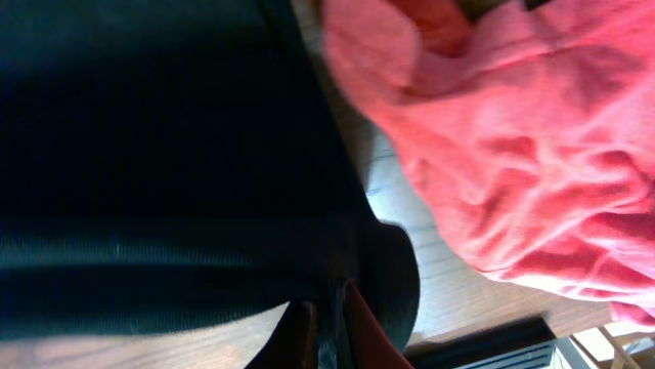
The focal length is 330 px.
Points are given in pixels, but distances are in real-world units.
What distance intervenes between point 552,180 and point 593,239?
0.055 meters

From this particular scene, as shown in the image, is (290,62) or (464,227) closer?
(290,62)

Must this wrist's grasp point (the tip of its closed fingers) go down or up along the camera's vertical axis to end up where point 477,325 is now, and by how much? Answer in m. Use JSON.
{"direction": "down", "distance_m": 0.086}

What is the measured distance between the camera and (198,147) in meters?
0.134

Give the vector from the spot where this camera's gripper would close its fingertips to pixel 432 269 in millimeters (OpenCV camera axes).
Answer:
(72, 22, 126)

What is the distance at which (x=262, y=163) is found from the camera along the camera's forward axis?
0.144m

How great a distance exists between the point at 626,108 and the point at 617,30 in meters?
0.032

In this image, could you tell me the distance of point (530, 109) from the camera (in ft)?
0.368

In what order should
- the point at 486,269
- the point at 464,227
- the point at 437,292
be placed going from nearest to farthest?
the point at 464,227 < the point at 486,269 < the point at 437,292

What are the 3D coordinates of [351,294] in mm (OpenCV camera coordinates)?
(7, 27, 81)

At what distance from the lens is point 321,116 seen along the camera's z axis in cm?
13.5

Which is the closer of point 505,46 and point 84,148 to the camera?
point 505,46

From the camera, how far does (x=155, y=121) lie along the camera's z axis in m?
0.126

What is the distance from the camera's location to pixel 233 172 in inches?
5.65

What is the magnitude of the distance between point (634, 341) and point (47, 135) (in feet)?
7.699

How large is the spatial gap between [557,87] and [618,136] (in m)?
0.064

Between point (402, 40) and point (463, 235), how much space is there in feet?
0.353

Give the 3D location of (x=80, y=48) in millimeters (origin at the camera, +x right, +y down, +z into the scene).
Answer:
(-81, -44, 109)

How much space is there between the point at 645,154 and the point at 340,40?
0.175m

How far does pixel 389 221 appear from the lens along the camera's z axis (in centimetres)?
18.7

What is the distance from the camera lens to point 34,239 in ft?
0.402

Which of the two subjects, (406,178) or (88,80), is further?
(406,178)

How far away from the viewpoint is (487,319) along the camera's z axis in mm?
275

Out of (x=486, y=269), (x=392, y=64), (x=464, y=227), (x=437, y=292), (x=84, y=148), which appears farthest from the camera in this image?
(x=437, y=292)

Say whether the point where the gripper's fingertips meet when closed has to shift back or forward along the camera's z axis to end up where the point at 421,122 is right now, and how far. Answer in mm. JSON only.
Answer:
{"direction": "forward", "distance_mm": 20}

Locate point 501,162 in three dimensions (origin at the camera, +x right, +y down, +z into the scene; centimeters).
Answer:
(7.4, -0.9, 13.8)

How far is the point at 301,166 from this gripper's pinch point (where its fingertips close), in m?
0.068
